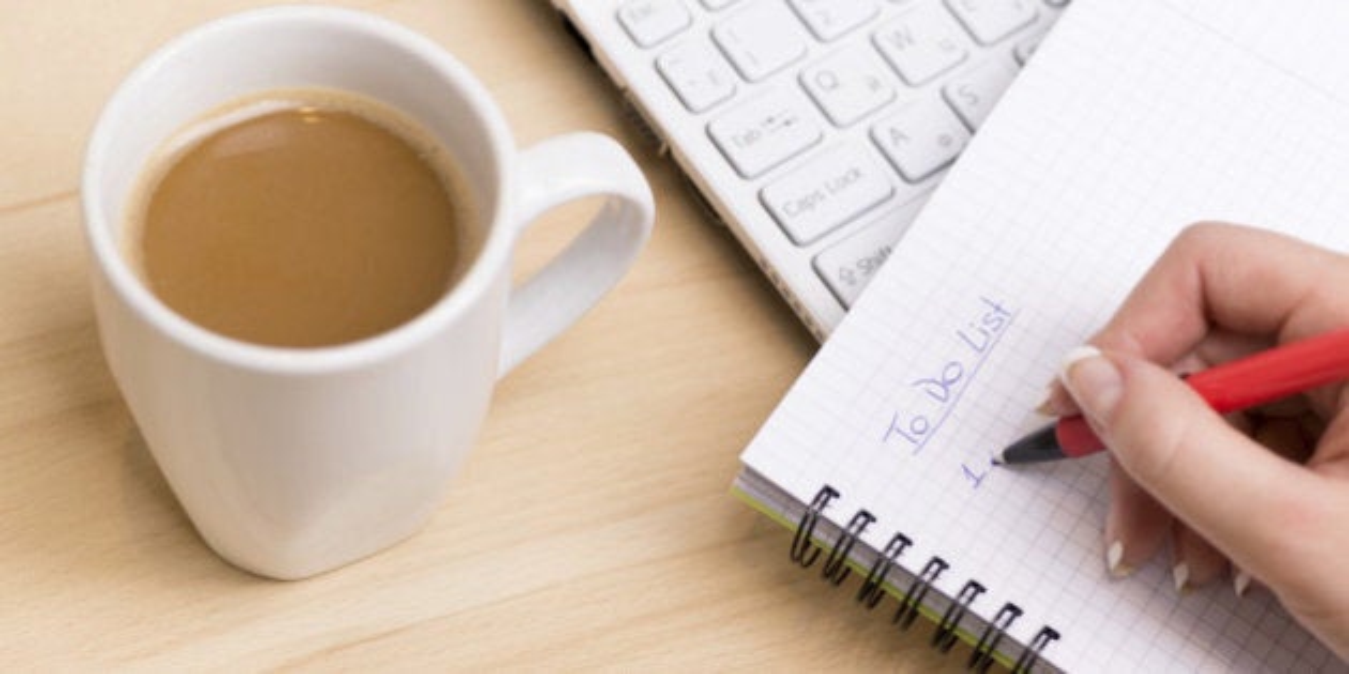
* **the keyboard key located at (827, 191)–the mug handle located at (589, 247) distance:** 0.07 m
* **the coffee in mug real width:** 0.07 m
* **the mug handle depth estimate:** 0.52 m
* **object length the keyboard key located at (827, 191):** 0.03 m
